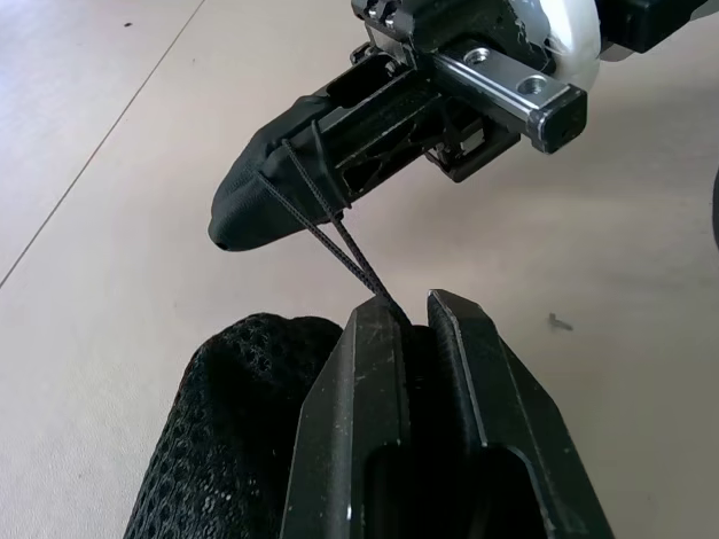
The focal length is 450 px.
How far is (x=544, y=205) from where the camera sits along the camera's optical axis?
172 mm

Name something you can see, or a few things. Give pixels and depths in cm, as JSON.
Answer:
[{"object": "pouch", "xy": [235, 431], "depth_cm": 8.3}]

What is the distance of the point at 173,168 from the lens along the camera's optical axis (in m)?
0.197

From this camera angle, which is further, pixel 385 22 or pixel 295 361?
pixel 385 22

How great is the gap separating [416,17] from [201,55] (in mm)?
178

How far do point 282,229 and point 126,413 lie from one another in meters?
0.074

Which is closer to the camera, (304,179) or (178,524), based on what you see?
(178,524)

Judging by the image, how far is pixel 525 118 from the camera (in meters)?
0.096

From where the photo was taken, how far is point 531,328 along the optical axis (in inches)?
5.68

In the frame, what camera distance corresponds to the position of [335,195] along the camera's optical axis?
12.6 centimetres

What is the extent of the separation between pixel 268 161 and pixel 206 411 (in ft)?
0.227

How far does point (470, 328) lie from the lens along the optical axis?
74mm

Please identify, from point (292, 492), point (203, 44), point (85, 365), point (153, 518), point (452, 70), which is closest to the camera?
point (292, 492)

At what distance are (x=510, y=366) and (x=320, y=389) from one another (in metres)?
0.030

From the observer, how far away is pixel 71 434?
5.28 inches

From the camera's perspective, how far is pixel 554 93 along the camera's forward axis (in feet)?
0.313

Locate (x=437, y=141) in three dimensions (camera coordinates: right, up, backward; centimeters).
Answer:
(2.3, 3.7, -13.2)

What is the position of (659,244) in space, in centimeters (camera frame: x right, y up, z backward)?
(10.7, 0.9, -16.0)
